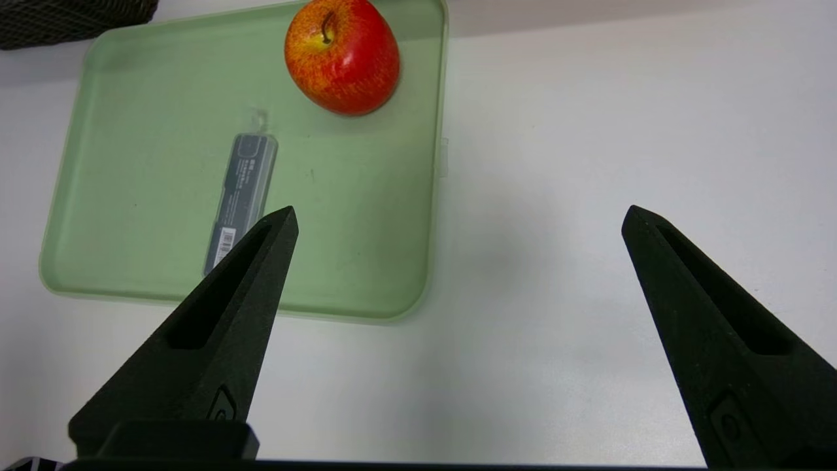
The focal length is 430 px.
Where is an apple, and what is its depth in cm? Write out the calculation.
Pixel: (341, 46)
Endpoints: (285, 57), (399, 57)
Apparent span = 399 − 285 = 114 px
Physical span ≈ 7.9 cm
Distance = focal length × physical span / apparent span = 430 × 7.9 / 114 = 29.8 cm
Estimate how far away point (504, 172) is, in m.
0.306
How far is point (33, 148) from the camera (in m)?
0.446
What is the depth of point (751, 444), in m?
0.065
